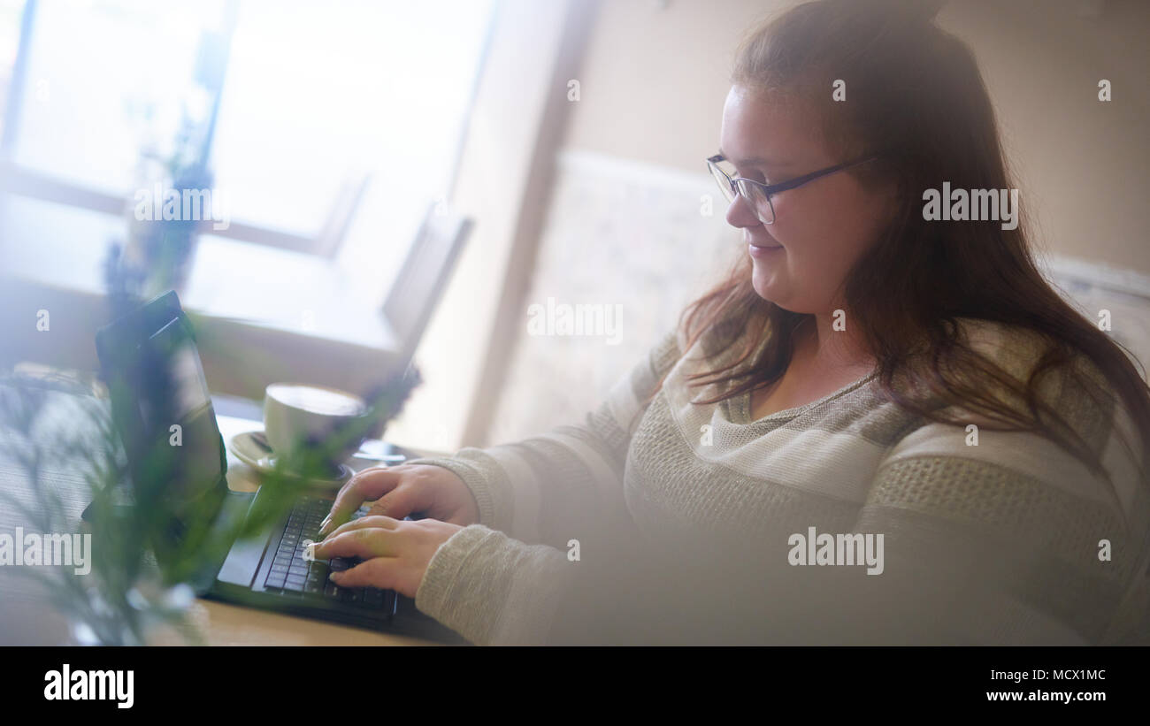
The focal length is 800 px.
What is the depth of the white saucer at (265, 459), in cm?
99.0
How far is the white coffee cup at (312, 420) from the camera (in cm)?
96.2
